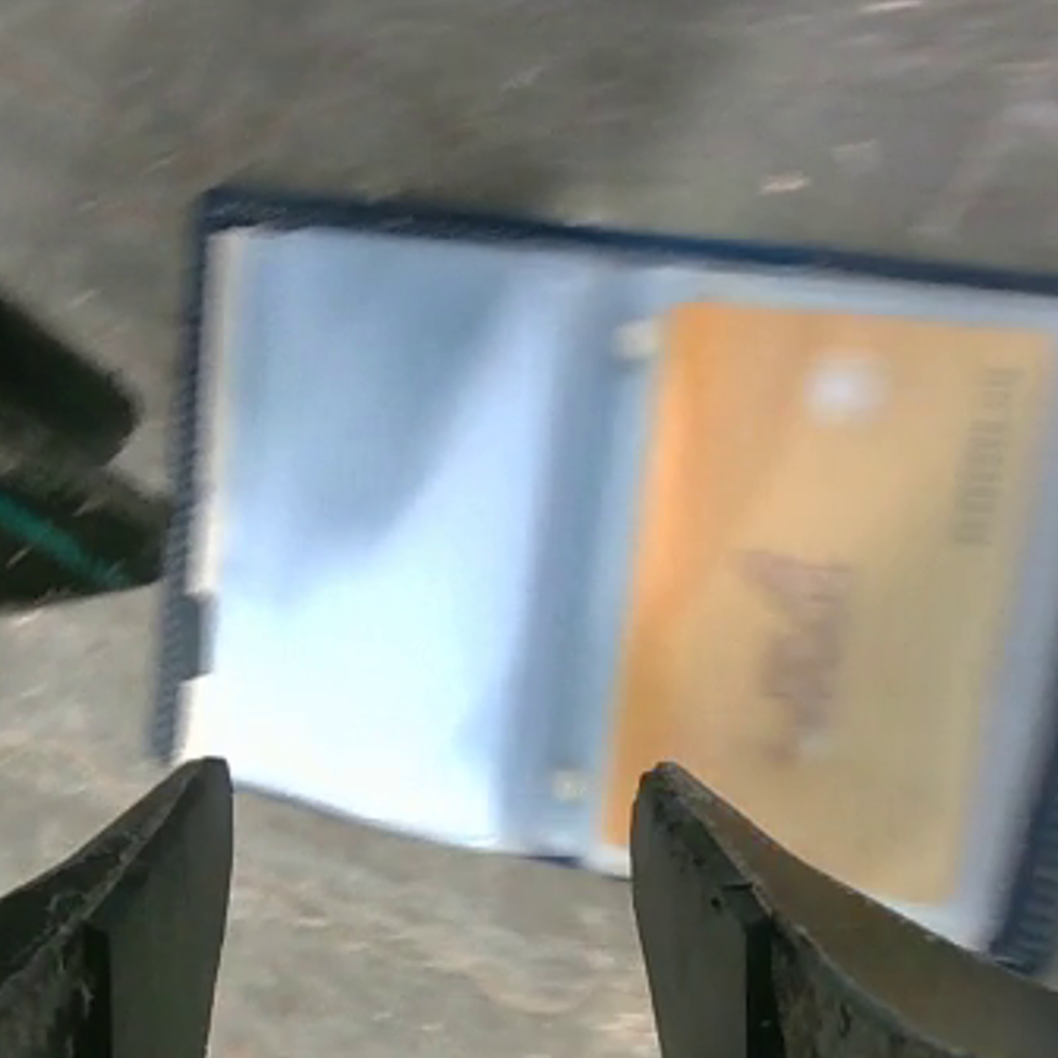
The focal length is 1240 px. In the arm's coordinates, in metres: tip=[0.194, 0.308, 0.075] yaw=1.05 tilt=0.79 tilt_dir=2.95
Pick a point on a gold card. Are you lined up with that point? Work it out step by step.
Gold card: pixel (839, 492)
Going straight down, the gripper lands at: (533, 708)
Gap right in the image ≈ 0.045 m
Gap up in the image ≈ 0.035 m
Image right, in the arm's axes = (cos(yaw), sin(yaw)) = (cos(1.05), sin(1.05)) = (0.498, 0.867)
Image up, in the arm's axes = (-sin(yaw), cos(yaw)) = (-0.867, 0.498)
Move = gap right × image right + gap up × image up = 0.045 × (0.498, 0.867) + 0.035 × (-0.867, 0.498) = (-0.008, 0.056) m
New position = tip + move = (0.194, 0.308) + (-0.008, 0.056) = (0.186, 0.364) m
Length of the move = √((-0.008)² + 0.056²) = 0.057 m
Lined up (within 0.02 m)? 0.057 ≥ 0.02, so no
